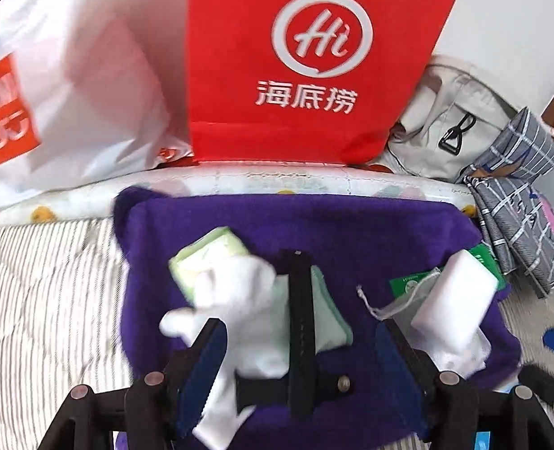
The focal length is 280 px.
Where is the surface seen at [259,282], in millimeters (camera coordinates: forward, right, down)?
(167, -11, 35)

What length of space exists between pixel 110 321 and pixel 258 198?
0.163m

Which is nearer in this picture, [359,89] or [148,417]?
[148,417]

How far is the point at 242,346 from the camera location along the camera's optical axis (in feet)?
0.542

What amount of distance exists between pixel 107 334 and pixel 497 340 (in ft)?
1.182

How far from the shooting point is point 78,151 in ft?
0.618

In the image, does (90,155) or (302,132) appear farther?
(302,132)

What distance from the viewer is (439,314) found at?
0.593ft

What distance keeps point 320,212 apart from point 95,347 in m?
0.229

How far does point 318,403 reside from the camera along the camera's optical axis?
6.66 inches

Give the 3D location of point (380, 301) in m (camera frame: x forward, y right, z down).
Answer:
(0.228, 0.092, 0.067)

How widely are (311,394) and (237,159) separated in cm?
24.1

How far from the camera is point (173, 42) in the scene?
221mm

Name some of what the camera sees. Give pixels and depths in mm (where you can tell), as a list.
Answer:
- glossy white plastic bag (77, 89)
- matt red paper bag (306, 53): 204 mm
- fuzzy matt purple cloth (297, 228): 246 mm

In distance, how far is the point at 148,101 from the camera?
228 mm

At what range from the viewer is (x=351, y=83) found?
232mm

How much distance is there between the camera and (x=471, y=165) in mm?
307

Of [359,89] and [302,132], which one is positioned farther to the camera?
[302,132]
